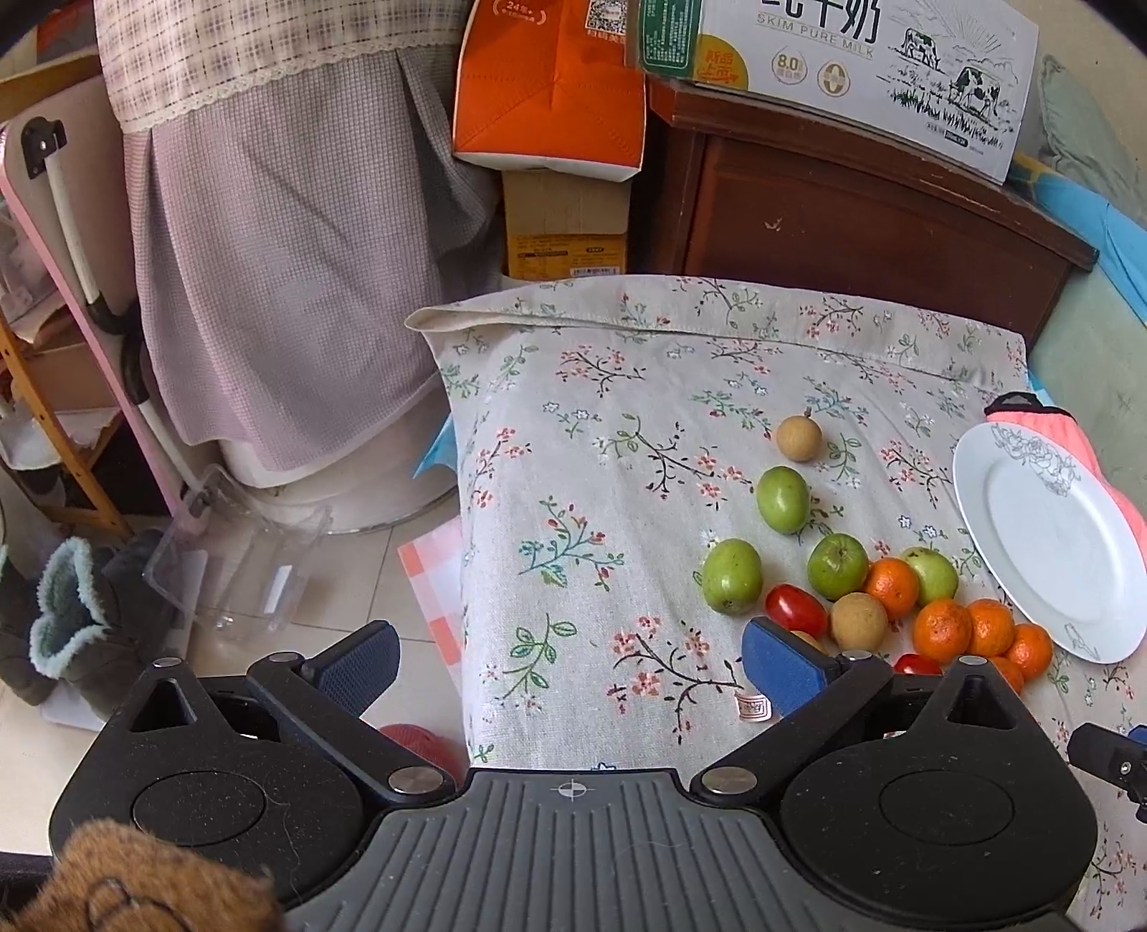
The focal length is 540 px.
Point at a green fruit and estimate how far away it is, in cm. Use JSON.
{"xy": [730, 574], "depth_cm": 21.3}
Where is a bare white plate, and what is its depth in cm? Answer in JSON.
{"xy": [1017, 529], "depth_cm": 26.1}
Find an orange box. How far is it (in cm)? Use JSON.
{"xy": [547, 92], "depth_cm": 36.2}
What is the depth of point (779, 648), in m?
0.115
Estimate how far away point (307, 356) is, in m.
0.447
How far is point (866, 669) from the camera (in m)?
0.087
